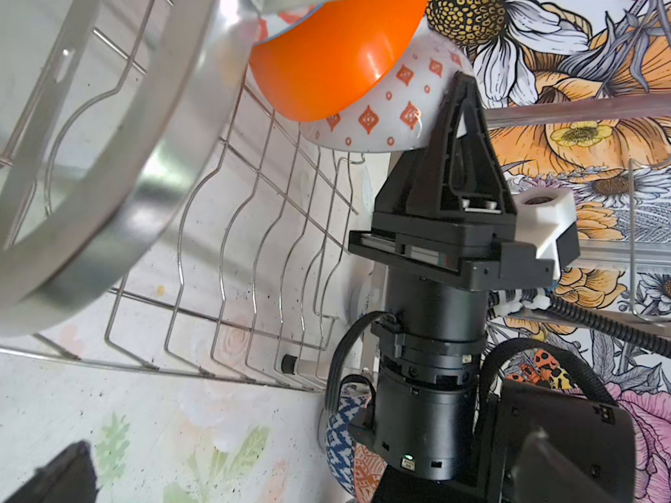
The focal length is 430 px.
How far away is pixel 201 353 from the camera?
0.967ft

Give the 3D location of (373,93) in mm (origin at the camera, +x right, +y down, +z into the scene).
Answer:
(20, -82, 235)

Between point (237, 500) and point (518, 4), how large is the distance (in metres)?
0.48

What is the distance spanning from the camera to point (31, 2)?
176 millimetres

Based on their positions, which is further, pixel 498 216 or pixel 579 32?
pixel 579 32

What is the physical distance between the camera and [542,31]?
1.445 ft

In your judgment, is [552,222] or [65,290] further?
[552,222]

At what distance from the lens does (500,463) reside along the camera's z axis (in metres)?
0.23

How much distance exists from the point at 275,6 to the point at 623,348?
0.90 metres

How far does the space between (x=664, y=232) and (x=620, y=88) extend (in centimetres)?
38.5

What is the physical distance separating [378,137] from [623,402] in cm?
76.3

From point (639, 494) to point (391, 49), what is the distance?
81.8cm

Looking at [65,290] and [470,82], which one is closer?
[65,290]

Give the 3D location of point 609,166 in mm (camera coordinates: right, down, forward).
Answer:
(385, -115, 629)

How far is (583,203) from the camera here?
0.73m

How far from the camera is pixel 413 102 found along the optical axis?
0.765 ft

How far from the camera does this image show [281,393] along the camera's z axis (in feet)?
1.30

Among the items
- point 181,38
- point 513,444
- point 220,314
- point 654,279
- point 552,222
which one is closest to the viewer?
point 181,38

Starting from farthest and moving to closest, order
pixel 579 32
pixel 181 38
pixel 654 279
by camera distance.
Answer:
pixel 654 279
pixel 579 32
pixel 181 38

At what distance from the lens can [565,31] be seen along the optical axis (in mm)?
437

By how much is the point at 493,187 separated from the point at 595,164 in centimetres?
48.2

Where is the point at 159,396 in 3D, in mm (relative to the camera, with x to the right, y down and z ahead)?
(-108, 82, 263)

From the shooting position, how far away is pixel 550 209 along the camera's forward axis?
0.923 feet
